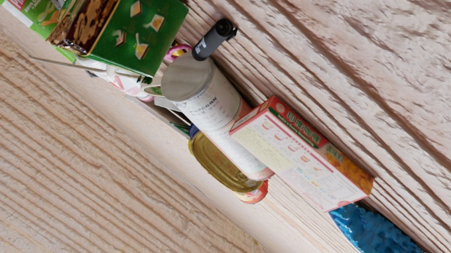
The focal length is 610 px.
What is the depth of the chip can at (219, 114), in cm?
77.4
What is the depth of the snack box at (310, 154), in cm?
70.0
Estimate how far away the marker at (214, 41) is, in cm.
62.1
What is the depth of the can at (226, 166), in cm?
97.4
